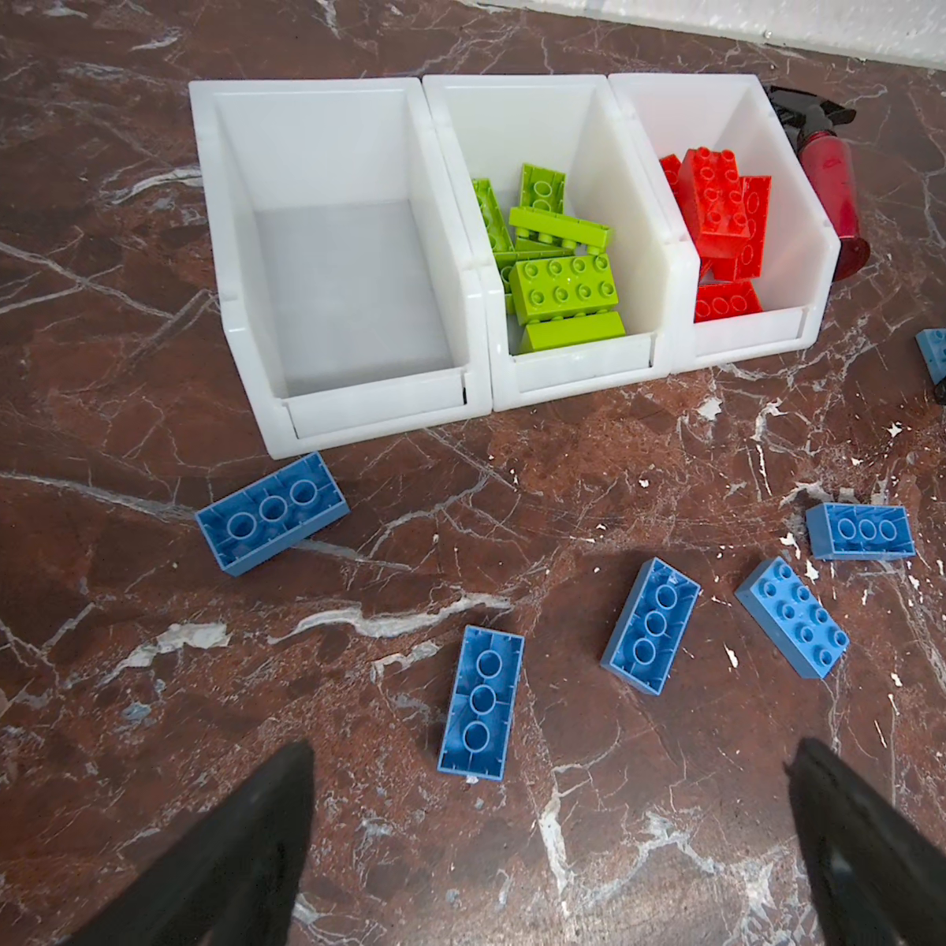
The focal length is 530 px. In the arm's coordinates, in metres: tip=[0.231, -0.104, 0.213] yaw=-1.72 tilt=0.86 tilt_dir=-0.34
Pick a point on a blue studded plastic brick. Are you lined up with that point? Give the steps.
Blue studded plastic brick: at (278, 510)
Where the gripper would land if it went straight down: (463, 725)
Offset right in the image: about -0.102 m
Offset up in the image: about 0.100 m
Image right, in the arm's axes = (cos(yaw), sin(yaw)) = (cos(-1.72), sin(-1.72)) = (-0.149, -0.989)
Image up, in the arm's axes = (-sin(yaw), cos(yaw)) = (0.989, -0.149)
Move = offset right * image right + offset up * image up = -0.102 * (-0.149, -0.989) + 0.100 * (0.989, -0.149) = (0.114, 0.086) m
New position = tip + move = (0.231, -0.104) + (0.114, 0.086) = (0.345, -0.018) m
Distance to move = sqrt(0.114^2 + 0.086^2) = 0.143 m
Lined up (within 0.02 m)? 0.143 >= 0.02, so no
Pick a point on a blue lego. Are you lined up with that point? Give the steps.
Blue lego: at (472, 754)
Where the gripper would land if it went straight down: (463, 725)
Offset right in the image: about 0.005 m
Offset up in the image: about -0.012 m
Image right, in the arm's axes = (cos(yaw), sin(yaw)) = (cos(-1.72), sin(-1.72)) = (-0.149, -0.989)
Image up, in the arm's axes = (-sin(yaw), cos(yaw)) = (0.989, -0.149)
Move = offset right * image right + offset up * image up = 0.005 * (-0.149, -0.989) + (-0.012) * (0.989, -0.149) = (-0.013, -0.003) m
New position = tip + move = (0.231, -0.104) + (-0.013, -0.003) = (0.218, -0.107) m
Distance to move = sqrt((-0.013)^2 + (-0.003)^2) = 0.013 m
Lined up (within 0.02 m)? 0.013 < 0.02, so yes
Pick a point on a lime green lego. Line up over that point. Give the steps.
Lime green lego: at (562, 287)
Where the gripper would land if it went straight down: (463, 725)
Offset right in the image: about 0.047 m
Offset up in the image: about 0.234 m
Image right, in the arm's axes = (cos(yaw), sin(yaw)) = (cos(-1.72), sin(-1.72)) = (-0.149, -0.989)
Image up, in the arm's axes = (-sin(yaw), cos(yaw)) = (0.989, -0.149)
Move = offset right * image right + offset up * image up = 0.047 * (-0.149, -0.989) + 0.234 * (0.989, -0.149) = (0.224, -0.081) m
New position = tip + move = (0.231, -0.104) + (0.224, -0.081) = (0.455, -0.185) m
Distance to move = sqrt(0.224^2 + (-0.081)^2) = 0.238 m
Already lined up (within 0.02 m)? 0.238 >= 0.02, so no
